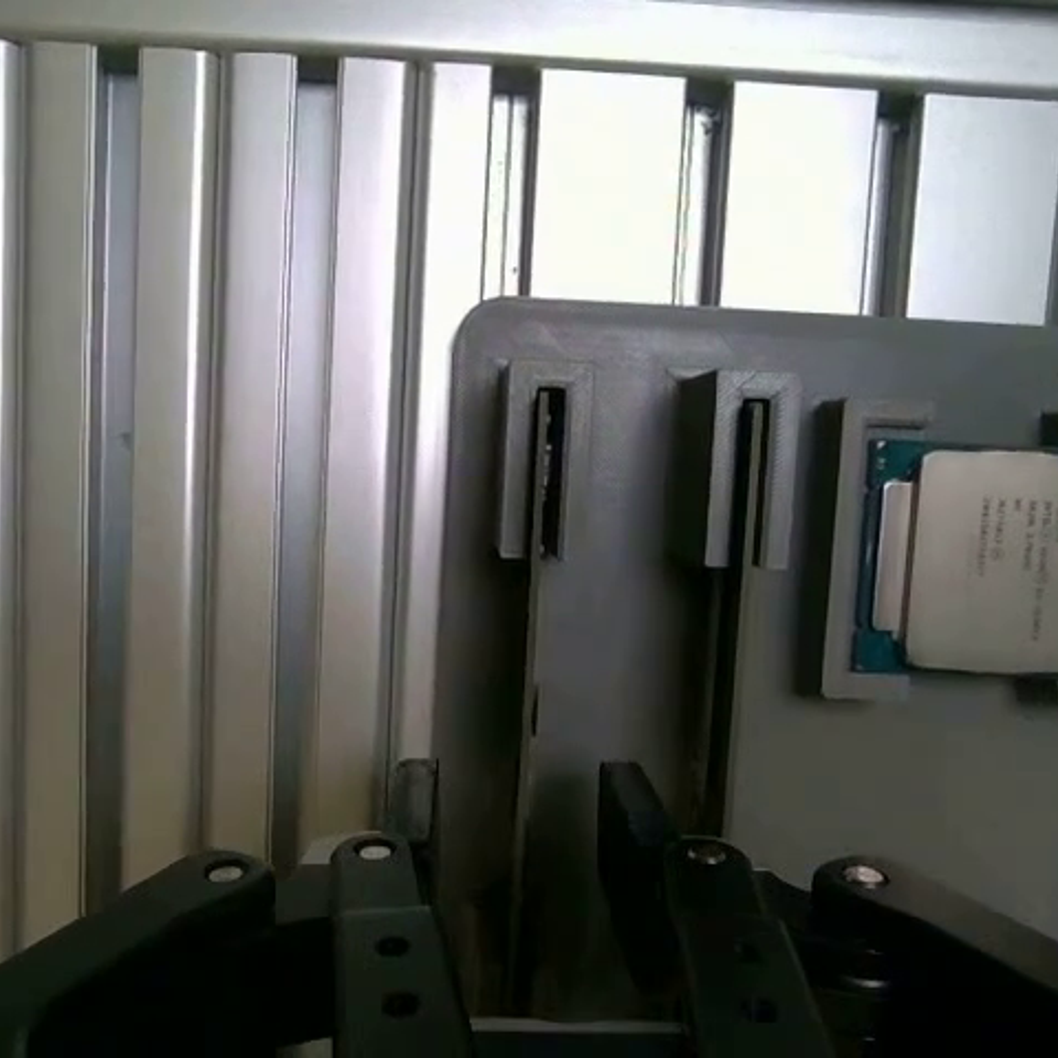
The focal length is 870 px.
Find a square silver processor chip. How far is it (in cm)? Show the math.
Pixel: (1008, 523)
Endpoints: (998, 674), (1016, 452)
Size in pixels = √((1016 - 998)² + (674 - 452)²) = 223 px
Physical size ≈ 4.2 cm
Depth = focal length · physical size / size in pixels = 870 · 4.2 / 223 = 16.4 cm
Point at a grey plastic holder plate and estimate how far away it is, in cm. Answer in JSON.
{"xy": [1021, 803], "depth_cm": 18.0}
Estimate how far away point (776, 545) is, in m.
0.15
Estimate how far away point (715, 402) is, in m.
0.15
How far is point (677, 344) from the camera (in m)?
0.17
